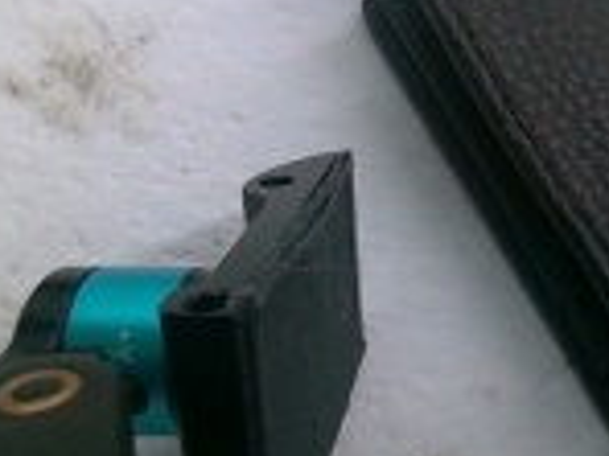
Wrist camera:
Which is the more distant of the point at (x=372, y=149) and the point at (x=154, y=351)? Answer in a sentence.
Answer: The point at (x=372, y=149) is the farther one.
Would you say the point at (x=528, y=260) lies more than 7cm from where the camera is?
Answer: Yes.
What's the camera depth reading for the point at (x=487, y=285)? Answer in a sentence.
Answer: It's 11.3cm away.
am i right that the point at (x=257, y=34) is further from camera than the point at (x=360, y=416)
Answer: Yes.
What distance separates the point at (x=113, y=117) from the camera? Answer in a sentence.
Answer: I'd say 12.0cm.
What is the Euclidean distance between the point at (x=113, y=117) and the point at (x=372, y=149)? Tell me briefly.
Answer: Roughly 3.2cm.
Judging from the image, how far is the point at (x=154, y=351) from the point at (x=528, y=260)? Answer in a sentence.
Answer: I'd say 5.5cm.
